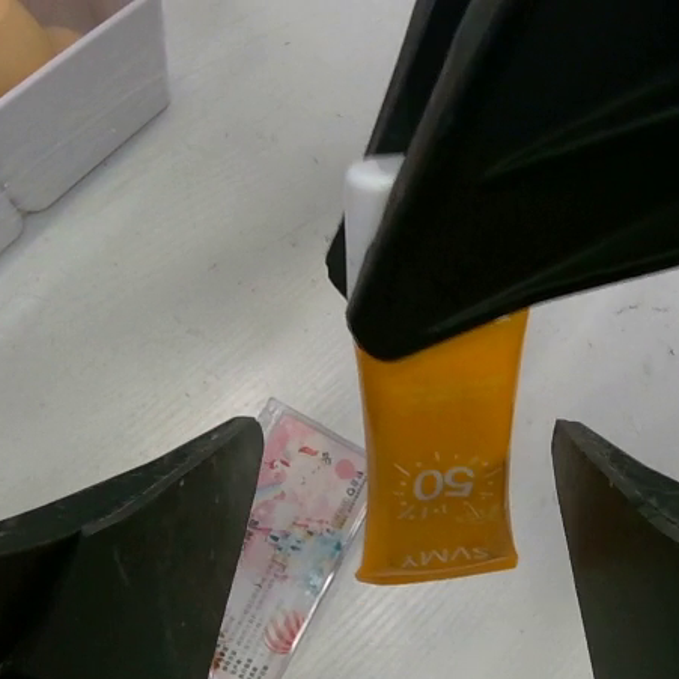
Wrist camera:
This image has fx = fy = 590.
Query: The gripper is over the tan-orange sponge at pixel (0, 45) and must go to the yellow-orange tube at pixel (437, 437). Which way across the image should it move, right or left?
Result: right
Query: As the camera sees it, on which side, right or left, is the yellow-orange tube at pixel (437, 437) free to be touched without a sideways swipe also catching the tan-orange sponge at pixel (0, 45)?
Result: right
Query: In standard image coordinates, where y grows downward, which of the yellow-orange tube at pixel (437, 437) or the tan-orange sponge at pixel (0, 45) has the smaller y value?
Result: the tan-orange sponge
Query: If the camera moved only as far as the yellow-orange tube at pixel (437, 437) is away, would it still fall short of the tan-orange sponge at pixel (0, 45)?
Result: yes
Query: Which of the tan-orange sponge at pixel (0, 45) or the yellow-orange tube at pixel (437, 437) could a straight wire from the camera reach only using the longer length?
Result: the tan-orange sponge
